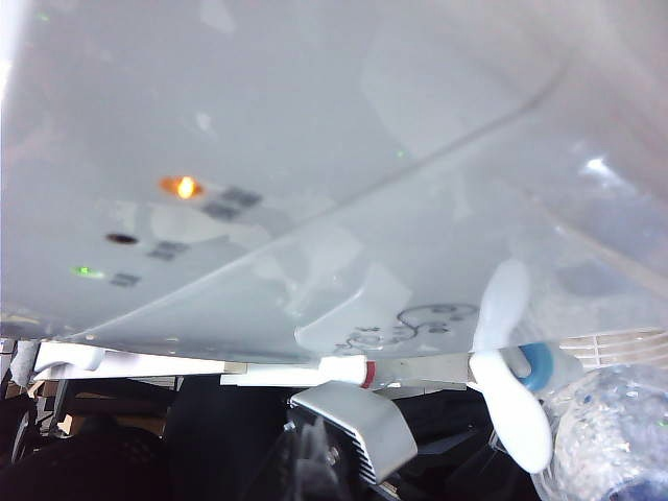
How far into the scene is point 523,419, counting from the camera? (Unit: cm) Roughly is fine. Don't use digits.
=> Eighteen centimetres
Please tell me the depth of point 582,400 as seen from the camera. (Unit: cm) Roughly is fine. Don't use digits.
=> Nineteen centimetres
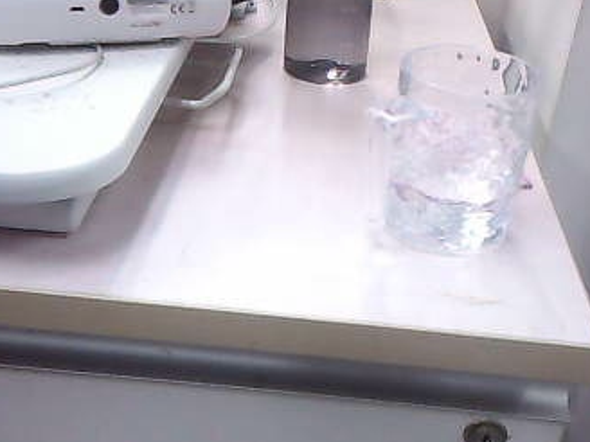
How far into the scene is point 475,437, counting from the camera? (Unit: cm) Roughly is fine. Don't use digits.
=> Forty-four centimetres
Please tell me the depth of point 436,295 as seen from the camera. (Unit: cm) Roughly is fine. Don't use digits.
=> Forty-two centimetres
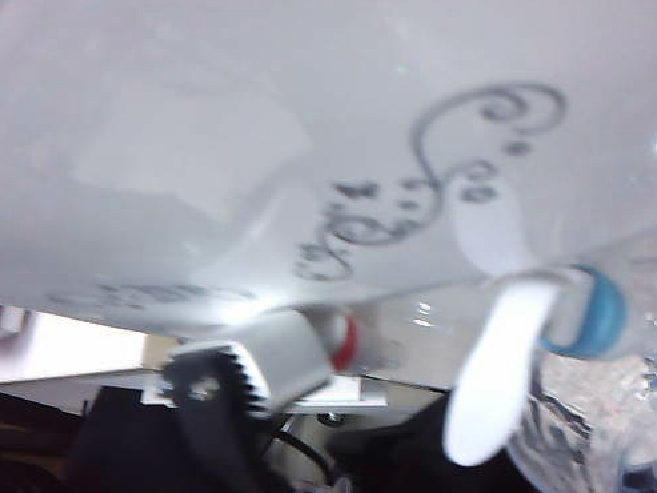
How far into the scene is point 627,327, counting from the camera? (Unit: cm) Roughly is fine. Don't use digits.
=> Sixteen centimetres
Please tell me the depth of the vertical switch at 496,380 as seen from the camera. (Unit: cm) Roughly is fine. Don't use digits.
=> Fourteen centimetres
